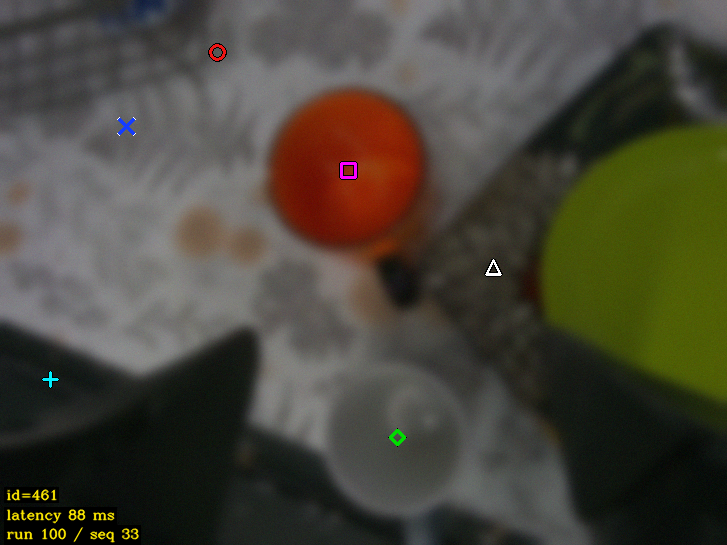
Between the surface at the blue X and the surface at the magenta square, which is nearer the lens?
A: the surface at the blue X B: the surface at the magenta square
B
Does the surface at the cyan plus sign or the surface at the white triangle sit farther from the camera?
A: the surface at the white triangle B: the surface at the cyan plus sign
B
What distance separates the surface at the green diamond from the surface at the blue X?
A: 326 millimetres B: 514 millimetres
A
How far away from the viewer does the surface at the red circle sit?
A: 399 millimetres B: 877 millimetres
A
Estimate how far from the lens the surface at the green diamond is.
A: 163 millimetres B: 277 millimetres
B
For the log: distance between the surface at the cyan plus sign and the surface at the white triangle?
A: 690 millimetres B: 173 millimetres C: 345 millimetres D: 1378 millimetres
C
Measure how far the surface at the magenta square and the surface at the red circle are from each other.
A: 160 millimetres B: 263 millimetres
A
